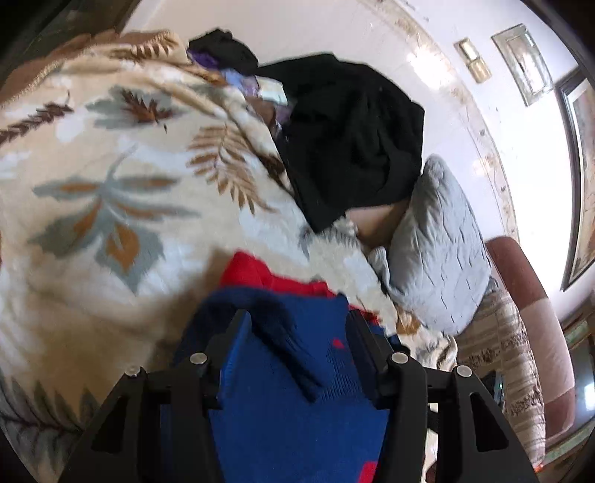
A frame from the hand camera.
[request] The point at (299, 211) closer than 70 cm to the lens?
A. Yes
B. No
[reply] A
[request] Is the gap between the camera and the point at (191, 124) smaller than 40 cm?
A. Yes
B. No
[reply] A
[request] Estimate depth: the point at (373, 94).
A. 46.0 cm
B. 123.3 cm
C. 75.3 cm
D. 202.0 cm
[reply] A
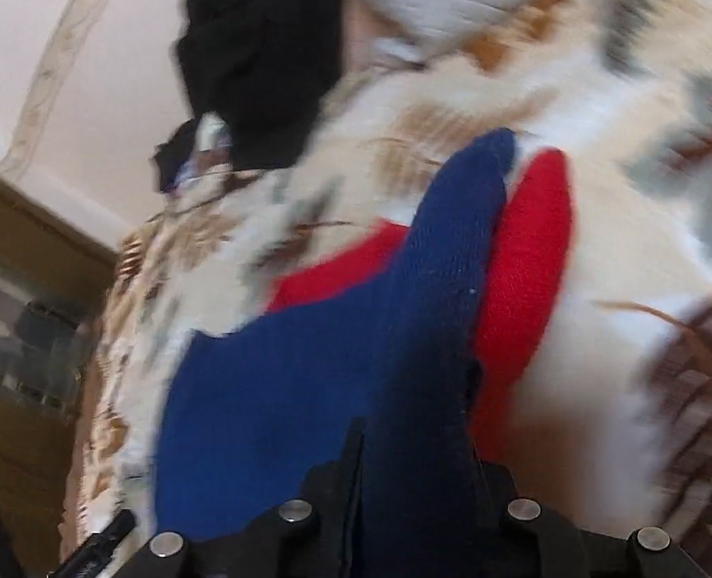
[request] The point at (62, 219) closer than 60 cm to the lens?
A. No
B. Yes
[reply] A
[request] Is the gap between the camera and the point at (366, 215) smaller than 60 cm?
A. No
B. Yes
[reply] B
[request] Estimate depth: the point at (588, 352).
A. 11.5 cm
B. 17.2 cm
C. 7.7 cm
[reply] B
